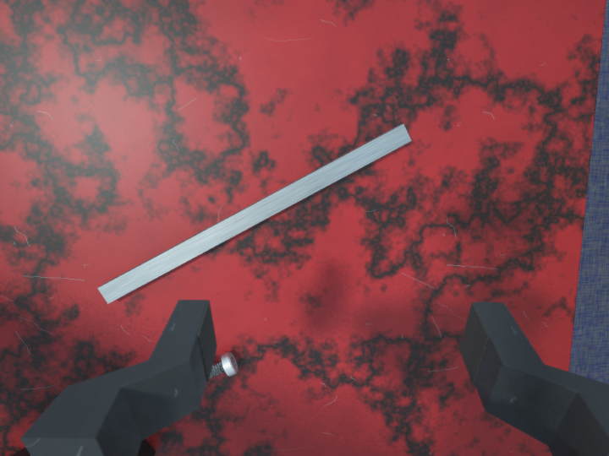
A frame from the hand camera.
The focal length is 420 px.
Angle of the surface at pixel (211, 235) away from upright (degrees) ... 90 deg
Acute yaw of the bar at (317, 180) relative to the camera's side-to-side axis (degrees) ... 28 deg
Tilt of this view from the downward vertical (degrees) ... 10 deg
